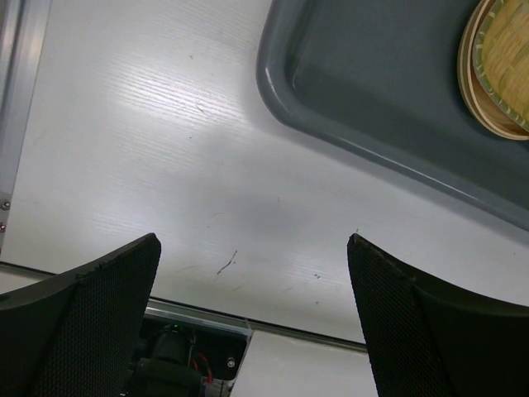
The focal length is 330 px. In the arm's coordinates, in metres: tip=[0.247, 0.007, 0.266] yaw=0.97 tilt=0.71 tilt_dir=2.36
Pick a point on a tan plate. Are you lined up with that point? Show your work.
Tan plate: pixel (482, 107)
Where the gripper would land if lowered vertically: (228, 176)
Gap right in the picture ~ 0.321 m
Gap up in the picture ~ 0.090 m
Picture right, in the arm's axes = (cos(yaw), sin(yaw)) = (cos(0.97), sin(0.97)) = (0.565, 0.825)
Picture up, in the arm's axes = (-sin(yaw), cos(yaw)) = (-0.825, 0.565)
Move = gap right * picture right + gap up * picture up = 0.321 * (0.565, 0.825) + 0.090 * (-0.825, 0.565) = (0.107, 0.316) m
Goal = tip + move = (0.247, 0.007) + (0.107, 0.316) = (0.354, 0.323) m
Distance to move = sqrt(0.107**2 + 0.316**2) = 0.334 m
Lined up (within 0.02 m)? 0.334 >= 0.02, so no
